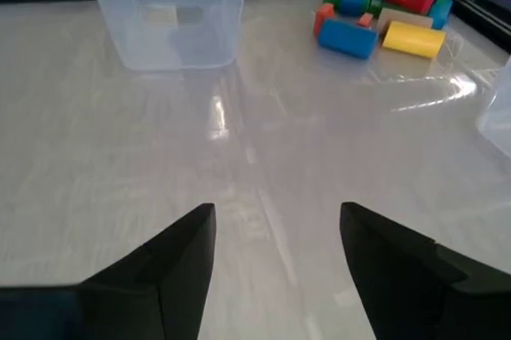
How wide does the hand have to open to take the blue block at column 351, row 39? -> About 0.030 meters.
